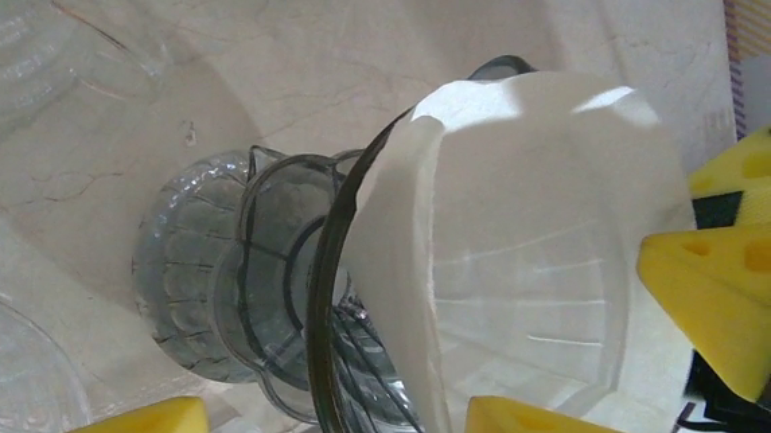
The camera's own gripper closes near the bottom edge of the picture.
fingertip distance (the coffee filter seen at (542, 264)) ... 8.5 centimeters
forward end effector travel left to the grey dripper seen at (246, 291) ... 7.5 centimeters
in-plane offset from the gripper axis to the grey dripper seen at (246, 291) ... left by 2.8 centimeters / down by 2.1 centimeters
